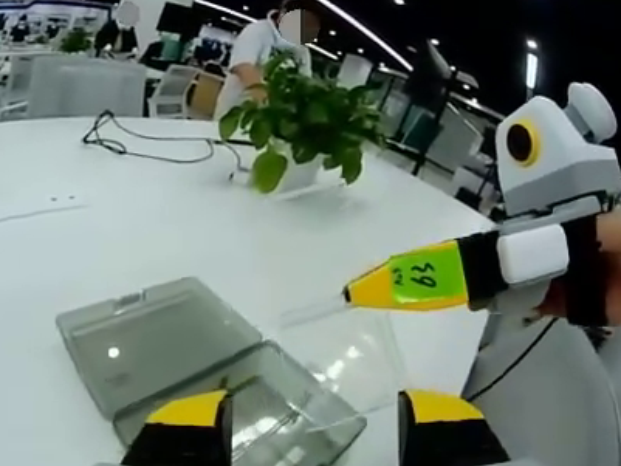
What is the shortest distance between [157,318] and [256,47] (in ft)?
4.972

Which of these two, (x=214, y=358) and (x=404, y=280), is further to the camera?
(x=214, y=358)

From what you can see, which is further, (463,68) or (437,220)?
(463,68)

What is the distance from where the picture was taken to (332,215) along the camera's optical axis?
2.422 feet

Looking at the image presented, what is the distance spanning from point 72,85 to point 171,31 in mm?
2949

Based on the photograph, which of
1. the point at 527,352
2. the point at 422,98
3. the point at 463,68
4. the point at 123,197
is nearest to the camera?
the point at 527,352

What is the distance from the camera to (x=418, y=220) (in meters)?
0.985

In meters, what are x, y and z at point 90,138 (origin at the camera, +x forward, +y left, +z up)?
(0.673, 0.561, 0.250)

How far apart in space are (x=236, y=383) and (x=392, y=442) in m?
0.162

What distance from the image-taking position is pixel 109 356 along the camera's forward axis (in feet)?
0.705

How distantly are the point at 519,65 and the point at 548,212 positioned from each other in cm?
514.4

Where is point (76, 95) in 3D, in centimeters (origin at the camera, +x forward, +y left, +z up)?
(80.6, 77.3, 47.1)

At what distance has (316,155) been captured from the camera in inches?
26.37

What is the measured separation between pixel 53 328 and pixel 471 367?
0.532 meters

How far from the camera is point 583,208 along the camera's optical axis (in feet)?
0.386

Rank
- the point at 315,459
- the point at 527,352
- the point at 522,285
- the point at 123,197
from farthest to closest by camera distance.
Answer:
the point at 123,197 > the point at 527,352 > the point at 315,459 > the point at 522,285

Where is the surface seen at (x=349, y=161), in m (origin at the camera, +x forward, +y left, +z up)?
(0.665, -0.080, 0.149)

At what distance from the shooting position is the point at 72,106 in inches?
31.58

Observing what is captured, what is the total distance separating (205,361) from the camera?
0.833 ft

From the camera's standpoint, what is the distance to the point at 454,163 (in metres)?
5.354

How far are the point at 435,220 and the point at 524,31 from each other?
380.9 centimetres

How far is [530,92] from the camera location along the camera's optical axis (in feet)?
13.058

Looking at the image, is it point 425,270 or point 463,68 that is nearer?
point 425,270
